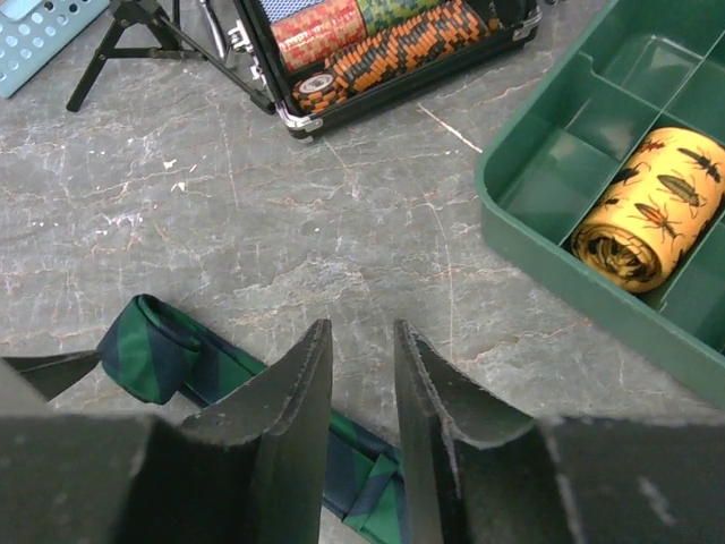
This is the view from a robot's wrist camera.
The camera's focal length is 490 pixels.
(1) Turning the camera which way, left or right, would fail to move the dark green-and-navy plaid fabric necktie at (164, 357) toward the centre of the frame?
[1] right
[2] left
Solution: [1] right
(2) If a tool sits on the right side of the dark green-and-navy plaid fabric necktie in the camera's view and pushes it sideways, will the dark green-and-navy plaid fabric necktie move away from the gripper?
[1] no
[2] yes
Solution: [2] yes
